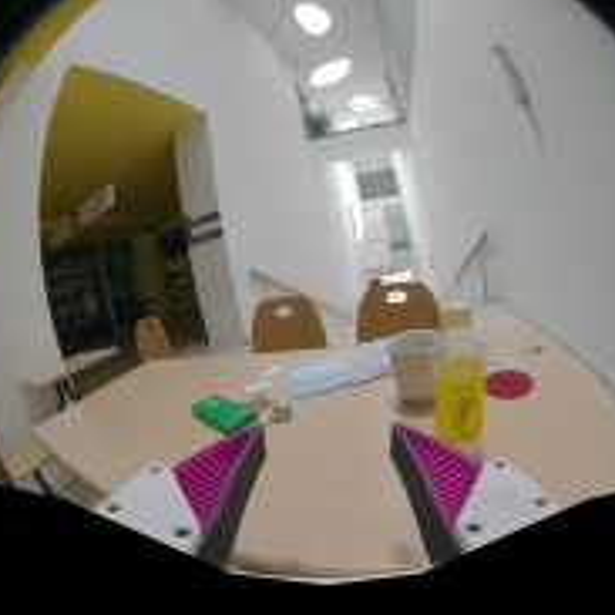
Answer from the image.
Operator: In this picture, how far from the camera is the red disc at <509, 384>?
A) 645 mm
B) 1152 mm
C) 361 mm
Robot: C)
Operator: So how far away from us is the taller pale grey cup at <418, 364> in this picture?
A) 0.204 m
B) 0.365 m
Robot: B)
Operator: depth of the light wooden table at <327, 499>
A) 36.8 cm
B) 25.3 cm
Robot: B)
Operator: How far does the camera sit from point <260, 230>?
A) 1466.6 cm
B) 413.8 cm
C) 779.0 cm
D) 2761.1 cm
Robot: B)
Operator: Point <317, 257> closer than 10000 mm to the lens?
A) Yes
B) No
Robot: A)
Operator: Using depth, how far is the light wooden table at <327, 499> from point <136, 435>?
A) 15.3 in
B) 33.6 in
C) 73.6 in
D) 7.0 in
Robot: A)
